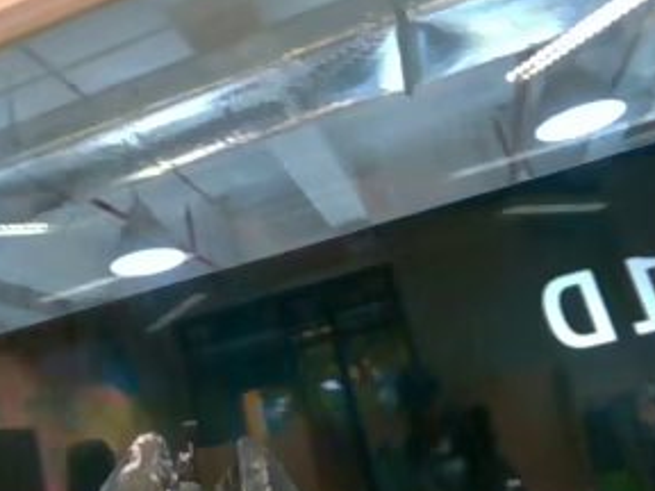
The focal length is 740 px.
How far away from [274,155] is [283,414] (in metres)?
0.363

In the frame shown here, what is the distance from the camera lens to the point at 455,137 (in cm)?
100.8

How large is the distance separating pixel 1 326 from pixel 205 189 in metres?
0.391

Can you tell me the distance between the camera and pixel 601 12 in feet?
3.325

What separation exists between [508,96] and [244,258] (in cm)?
41.2

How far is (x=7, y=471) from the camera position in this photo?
1.033 m

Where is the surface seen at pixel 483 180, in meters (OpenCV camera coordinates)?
(0.193, -0.084, 0.980)

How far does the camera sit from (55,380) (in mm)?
1052

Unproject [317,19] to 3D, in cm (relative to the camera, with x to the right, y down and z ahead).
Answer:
(-1.7, -33.6, 109.1)

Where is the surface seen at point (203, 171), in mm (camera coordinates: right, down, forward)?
(-187, -111, 1090)

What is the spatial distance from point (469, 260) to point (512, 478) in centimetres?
25.1

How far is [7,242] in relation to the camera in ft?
3.733

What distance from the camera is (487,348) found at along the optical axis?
0.913 metres

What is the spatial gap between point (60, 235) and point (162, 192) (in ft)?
0.605

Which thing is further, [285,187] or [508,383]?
[285,187]

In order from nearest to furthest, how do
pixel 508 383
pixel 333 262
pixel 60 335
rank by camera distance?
pixel 508 383 < pixel 333 262 < pixel 60 335

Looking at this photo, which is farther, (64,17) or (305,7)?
(305,7)

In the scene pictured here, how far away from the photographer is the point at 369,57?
3.521ft

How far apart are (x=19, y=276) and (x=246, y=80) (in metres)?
0.473

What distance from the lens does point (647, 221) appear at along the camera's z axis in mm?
912

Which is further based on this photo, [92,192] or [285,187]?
[92,192]

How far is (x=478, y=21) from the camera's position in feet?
3.456

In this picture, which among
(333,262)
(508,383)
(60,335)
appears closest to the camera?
(508,383)
